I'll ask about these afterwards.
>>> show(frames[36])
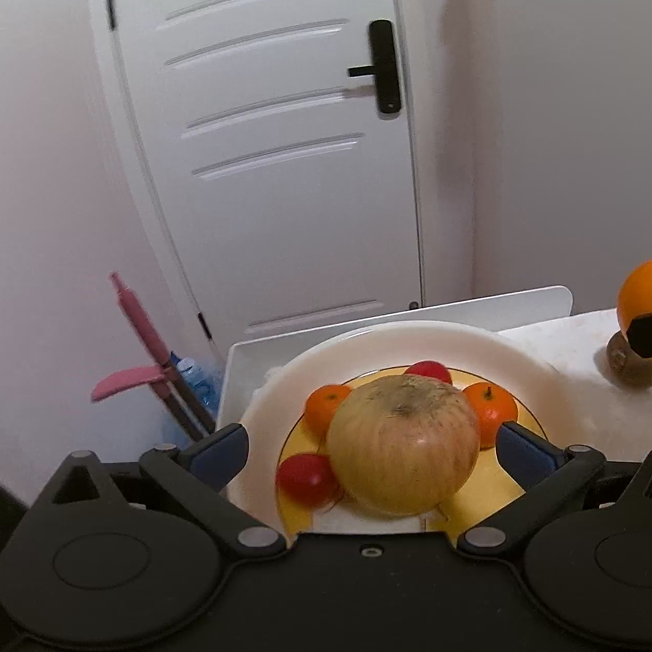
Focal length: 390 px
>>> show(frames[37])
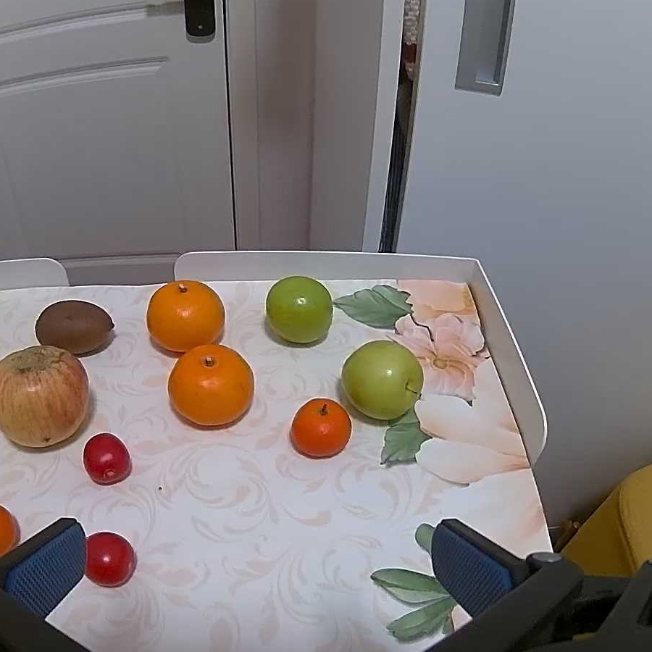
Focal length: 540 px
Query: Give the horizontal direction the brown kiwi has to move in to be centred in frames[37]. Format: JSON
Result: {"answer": "right"}
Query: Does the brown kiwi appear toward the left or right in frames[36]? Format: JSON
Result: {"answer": "right"}
